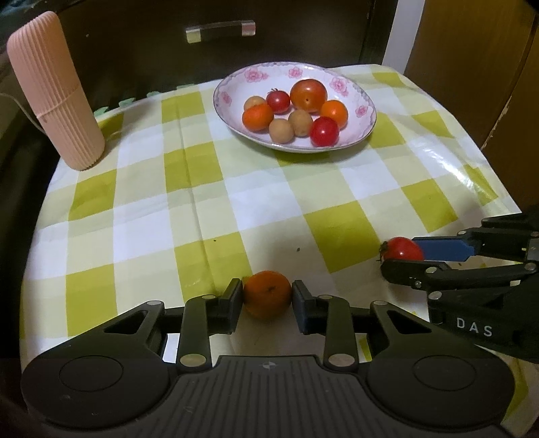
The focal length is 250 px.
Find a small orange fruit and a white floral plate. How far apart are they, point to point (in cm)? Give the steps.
Small orange fruit: pixel (267, 298), depth ≈ 14.6 cm
White floral plate: pixel (365, 111), depth ≈ 25.6 cm
Gap across the image ≈ 21.0 cm
Depth gap = 25.6 − 14.6 = 11.0 cm
Straight-line distance = √(gap across the image² + depth gap²) = √(21.0² + 11.0²) = 23.7 cm
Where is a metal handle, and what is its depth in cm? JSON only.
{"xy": [221, 32], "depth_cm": 25.0}
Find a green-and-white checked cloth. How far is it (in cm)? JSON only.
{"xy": [235, 201], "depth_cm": 22.2}
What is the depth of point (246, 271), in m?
0.190
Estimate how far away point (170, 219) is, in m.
0.209
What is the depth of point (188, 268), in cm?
18.8
